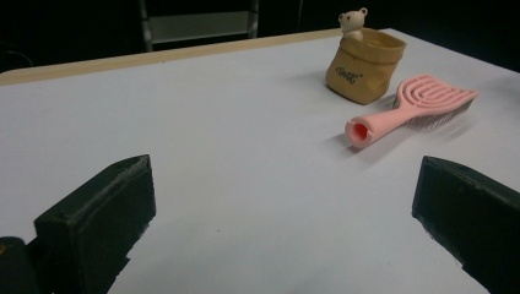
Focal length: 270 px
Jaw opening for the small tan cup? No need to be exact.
Around 7 cm, I'd say.
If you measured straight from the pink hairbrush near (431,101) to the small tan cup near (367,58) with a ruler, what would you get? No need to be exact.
~9 cm
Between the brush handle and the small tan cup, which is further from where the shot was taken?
The small tan cup.
